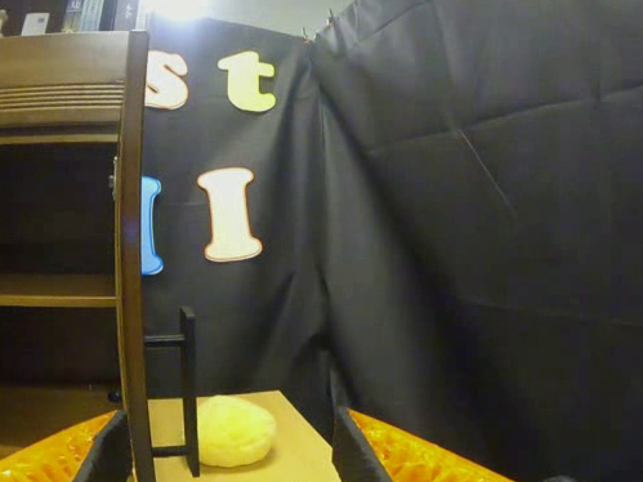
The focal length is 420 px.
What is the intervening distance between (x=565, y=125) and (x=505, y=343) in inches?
17.70

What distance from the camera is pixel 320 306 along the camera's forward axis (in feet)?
4.34

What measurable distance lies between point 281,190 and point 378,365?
2.422 feet

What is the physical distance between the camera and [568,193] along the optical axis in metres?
0.60

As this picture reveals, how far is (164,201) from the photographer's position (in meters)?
1.22

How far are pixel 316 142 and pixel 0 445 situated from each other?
1.35 m

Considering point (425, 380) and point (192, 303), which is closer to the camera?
point (425, 380)

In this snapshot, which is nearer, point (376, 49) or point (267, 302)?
point (376, 49)

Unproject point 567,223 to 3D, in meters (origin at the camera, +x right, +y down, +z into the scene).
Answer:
(0.411, -0.032, 0.600)

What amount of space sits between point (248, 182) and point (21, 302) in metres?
1.00

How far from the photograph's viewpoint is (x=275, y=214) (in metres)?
1.41

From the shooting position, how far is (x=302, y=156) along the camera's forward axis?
4.761 feet

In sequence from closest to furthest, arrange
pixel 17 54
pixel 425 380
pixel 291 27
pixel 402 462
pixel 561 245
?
1. pixel 402 462
2. pixel 17 54
3. pixel 561 245
4. pixel 425 380
5. pixel 291 27

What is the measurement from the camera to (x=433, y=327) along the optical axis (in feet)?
3.08

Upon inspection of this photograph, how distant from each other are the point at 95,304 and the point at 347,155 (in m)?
0.97

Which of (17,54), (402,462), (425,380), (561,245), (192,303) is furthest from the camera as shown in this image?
(192,303)

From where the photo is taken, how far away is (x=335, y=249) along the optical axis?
4.074 feet

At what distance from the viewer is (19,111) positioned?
38.2 cm

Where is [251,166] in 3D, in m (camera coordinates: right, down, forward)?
(-0.231, -0.287, 1.375)

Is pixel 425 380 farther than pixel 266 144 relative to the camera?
No

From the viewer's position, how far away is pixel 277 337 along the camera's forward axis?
1409 mm

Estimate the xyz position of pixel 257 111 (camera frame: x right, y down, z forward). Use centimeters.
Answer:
(-21.5, -52.7, 140.7)

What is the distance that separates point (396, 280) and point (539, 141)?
0.56m
